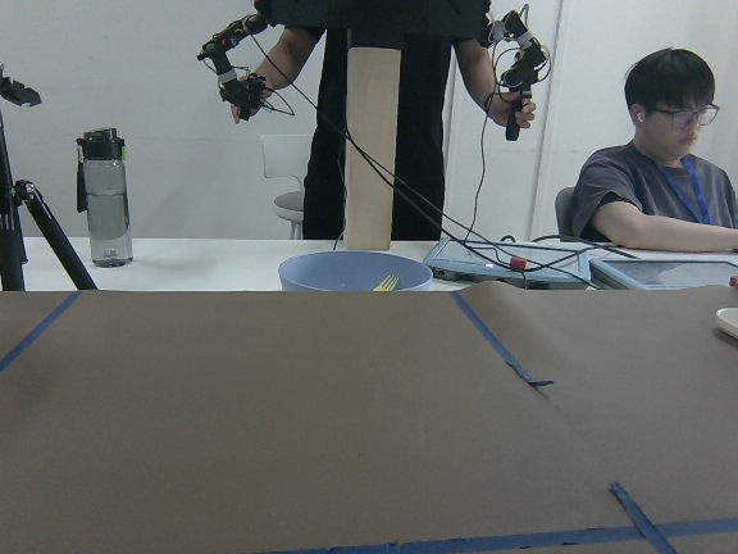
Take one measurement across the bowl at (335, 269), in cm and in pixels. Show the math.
Physical size ≈ 19.7 cm
Edges: (278, 270), (429, 270)
Size in the image = 429 − 278 = 151 px
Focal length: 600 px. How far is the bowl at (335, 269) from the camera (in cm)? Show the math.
Distance = focal length × physical size / size in the image = 600 × 19.7 / 151 = 78.3 cm
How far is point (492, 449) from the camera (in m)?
0.377
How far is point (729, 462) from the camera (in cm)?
37.5
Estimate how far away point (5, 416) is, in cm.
38.6
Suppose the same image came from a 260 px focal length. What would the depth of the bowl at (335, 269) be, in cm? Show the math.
Distance = focal length × physical size / size in the image = 260 × 19.7 / 151 = 33.9 cm
